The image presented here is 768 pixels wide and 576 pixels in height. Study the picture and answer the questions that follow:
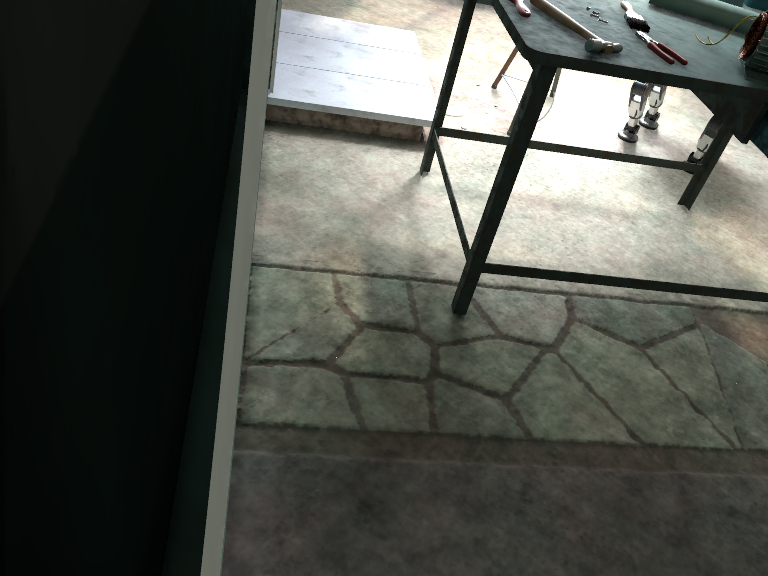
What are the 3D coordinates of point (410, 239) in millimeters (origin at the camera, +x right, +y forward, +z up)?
(88, 2303, 162)

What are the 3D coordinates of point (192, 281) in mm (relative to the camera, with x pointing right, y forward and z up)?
(-343, 1239, 12)

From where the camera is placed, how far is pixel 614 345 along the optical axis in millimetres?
2093

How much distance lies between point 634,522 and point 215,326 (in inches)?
42.93

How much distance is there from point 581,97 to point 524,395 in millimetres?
2239

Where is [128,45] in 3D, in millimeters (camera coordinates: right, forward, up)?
(-182, 493, 173)

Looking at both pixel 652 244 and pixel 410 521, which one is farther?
pixel 652 244

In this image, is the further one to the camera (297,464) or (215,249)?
(215,249)

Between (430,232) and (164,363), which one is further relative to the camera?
(430,232)

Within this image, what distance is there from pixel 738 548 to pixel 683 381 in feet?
1.757

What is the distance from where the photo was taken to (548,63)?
153.3 centimetres

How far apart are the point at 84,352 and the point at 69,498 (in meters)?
0.094

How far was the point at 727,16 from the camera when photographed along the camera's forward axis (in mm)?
1955

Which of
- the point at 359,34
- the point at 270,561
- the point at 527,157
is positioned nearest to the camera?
the point at 270,561

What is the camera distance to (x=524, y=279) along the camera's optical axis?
88.89 inches

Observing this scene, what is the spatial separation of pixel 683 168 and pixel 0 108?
285.5cm

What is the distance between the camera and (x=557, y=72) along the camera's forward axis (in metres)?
3.393

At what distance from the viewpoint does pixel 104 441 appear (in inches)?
21.53

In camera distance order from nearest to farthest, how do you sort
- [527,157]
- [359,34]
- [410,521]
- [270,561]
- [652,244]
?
[270,561], [410,521], [652,244], [527,157], [359,34]

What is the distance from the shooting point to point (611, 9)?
1897 mm

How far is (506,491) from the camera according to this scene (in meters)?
1.606

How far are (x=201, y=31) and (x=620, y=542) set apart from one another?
136.0cm

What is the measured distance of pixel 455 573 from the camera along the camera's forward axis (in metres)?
1.425
